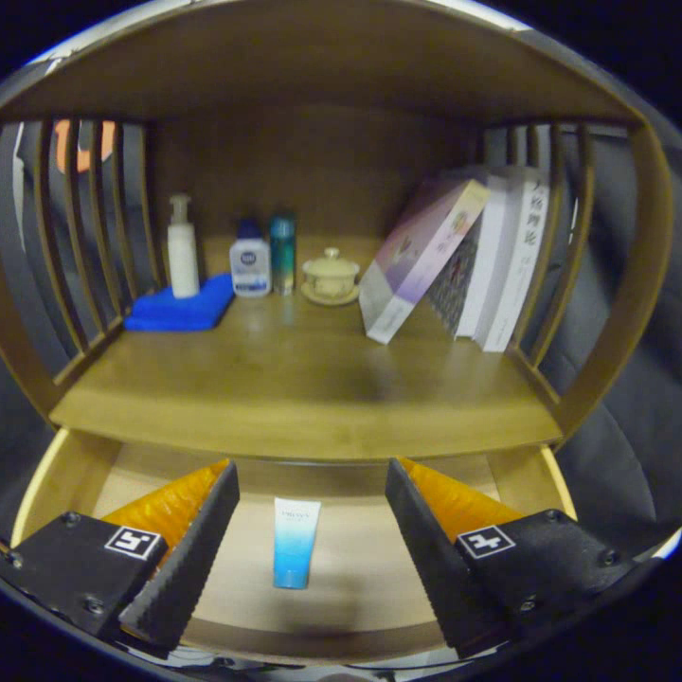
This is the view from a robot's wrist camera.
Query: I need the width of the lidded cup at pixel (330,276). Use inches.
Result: 3.0
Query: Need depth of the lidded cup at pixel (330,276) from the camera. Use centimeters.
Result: 39.9
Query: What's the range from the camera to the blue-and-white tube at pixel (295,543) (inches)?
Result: 9.1
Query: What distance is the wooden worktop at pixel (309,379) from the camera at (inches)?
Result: 11.8
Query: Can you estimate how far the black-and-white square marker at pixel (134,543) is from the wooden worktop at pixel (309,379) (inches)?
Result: 9.8
